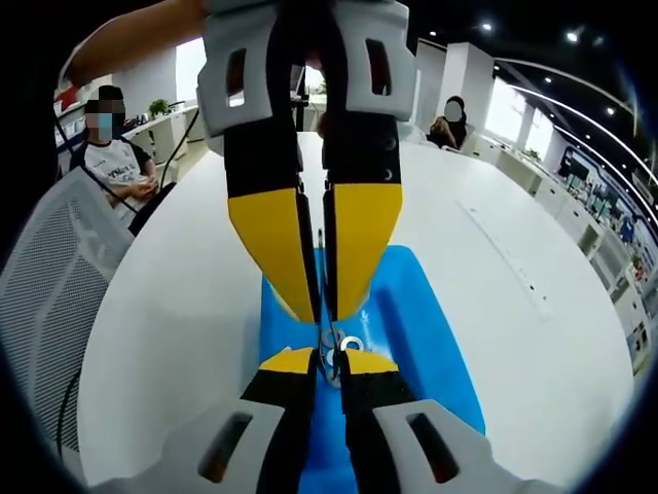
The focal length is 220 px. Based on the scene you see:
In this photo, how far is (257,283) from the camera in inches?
8.04

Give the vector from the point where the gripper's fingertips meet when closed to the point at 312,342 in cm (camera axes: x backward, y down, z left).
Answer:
(-3.9, 1.1, 2.0)

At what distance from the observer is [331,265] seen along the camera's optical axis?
2.78 inches

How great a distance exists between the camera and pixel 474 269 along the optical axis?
246 millimetres

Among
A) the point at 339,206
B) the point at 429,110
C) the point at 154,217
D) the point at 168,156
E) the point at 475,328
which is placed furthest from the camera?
the point at 429,110

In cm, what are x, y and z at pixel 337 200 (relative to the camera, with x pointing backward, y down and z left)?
(-6.2, -1.5, -0.2)

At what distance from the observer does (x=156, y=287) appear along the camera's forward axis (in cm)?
18.0

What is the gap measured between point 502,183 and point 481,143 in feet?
9.576

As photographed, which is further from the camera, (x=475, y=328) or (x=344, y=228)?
(x=475, y=328)

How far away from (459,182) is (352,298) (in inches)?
21.56

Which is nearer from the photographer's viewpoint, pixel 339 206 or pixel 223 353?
pixel 339 206

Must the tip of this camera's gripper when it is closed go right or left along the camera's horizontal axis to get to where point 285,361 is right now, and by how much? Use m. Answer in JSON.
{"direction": "left", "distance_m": 0.025}

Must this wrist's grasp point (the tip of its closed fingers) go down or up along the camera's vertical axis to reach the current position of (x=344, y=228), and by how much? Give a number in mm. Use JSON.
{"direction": "up", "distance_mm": 69}

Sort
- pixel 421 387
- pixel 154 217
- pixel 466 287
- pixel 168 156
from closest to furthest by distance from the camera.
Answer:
pixel 421 387 < pixel 466 287 < pixel 154 217 < pixel 168 156

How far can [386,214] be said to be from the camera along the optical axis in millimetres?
63

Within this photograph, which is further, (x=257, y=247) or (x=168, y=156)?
(x=168, y=156)

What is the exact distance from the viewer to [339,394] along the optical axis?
0.134 m

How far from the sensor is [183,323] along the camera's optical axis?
15.9 cm

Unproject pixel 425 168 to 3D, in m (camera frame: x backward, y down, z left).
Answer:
(-0.504, -0.218, -0.245)

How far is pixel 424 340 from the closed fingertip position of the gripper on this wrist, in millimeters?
69

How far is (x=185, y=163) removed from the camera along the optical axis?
2373 mm

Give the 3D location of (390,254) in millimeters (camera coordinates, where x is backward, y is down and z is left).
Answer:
(-182, 3, -50)

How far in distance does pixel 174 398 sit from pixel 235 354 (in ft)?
0.234

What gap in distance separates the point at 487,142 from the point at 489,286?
10.950 ft

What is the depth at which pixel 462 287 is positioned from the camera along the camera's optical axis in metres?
0.222

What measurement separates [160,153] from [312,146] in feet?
11.114

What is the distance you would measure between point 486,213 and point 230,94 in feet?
1.586
